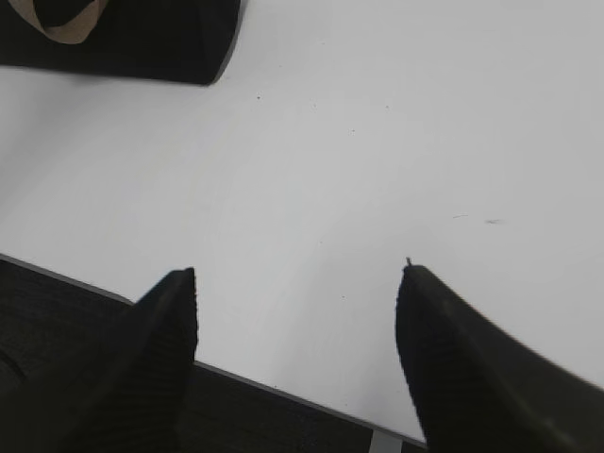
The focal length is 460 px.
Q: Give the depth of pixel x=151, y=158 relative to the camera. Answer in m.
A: It's about 0.349 metres away.
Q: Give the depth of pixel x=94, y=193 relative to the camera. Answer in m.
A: It's about 0.334 metres away.
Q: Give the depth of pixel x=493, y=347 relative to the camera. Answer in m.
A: It's about 0.082 metres away.
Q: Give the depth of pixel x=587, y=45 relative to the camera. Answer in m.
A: It's about 0.409 metres away.
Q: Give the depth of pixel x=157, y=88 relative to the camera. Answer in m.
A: It's about 0.388 metres away.
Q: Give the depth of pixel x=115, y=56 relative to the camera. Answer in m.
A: It's about 0.395 metres away.
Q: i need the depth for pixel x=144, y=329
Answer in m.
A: Pixel x=144, y=329 sits about 0.087 metres away.
